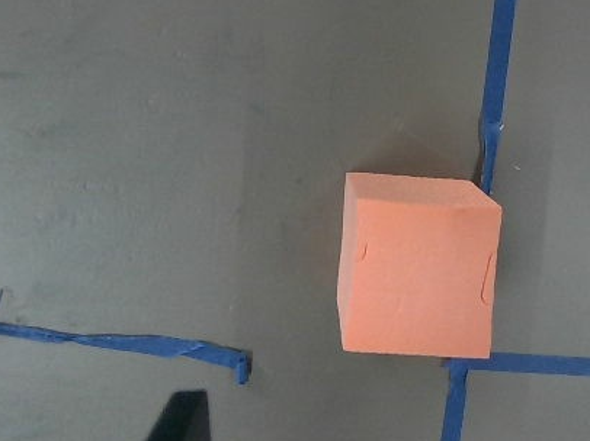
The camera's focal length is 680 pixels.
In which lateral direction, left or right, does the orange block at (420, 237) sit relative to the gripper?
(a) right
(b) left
(a) right
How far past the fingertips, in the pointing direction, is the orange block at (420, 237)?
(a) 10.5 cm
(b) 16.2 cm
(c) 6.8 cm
(a) 10.5 cm
